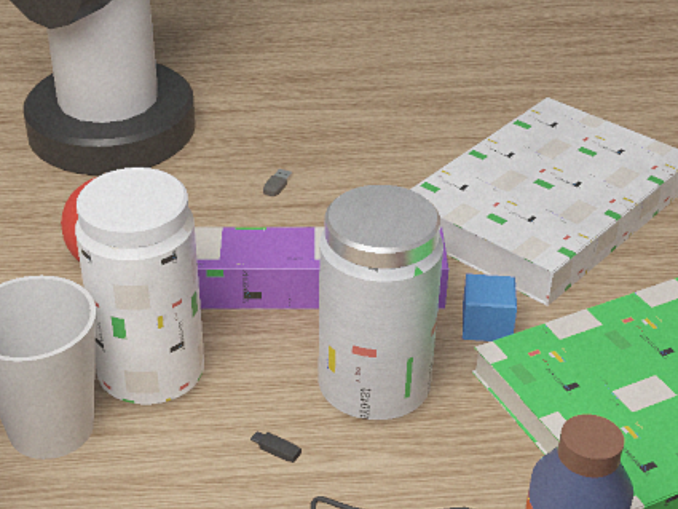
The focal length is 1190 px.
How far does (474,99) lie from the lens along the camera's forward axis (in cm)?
106.4

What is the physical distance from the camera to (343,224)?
0.681 meters

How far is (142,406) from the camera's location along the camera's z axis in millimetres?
753

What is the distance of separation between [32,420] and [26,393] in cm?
2.5

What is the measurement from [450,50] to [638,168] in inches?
10.88

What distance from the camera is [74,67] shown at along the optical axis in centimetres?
93.3

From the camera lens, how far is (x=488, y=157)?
0.934m

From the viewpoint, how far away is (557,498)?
590 millimetres

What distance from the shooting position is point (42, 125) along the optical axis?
3.135 ft

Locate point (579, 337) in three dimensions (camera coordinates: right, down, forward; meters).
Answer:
(0.155, 0.054, 0.781)

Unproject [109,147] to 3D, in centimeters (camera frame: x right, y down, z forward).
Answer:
(-18.4, -8.6, 94.1)

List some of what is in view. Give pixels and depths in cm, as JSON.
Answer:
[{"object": "jar", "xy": [378, 300], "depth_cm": 68.1}, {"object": "book", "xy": [552, 197], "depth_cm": 89.2}, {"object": "bottle", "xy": [579, 503], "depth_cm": 58.5}]

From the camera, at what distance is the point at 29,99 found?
988 millimetres
